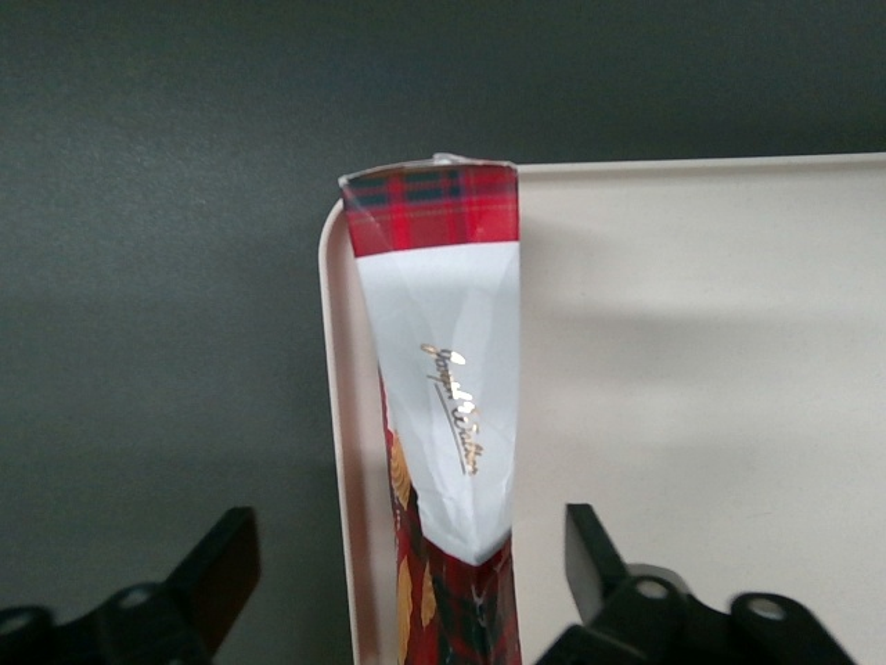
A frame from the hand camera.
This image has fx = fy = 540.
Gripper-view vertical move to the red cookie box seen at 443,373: Up.
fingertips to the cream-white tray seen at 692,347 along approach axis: 3.2 in.
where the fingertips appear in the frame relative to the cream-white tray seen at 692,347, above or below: Below.
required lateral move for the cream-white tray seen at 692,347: Right.
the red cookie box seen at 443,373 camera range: 4.5 in.
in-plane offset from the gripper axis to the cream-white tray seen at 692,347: Right: 4.8 in; up: 1.4 in.
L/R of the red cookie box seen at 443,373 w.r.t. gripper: Right.
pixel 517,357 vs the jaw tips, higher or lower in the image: Higher.
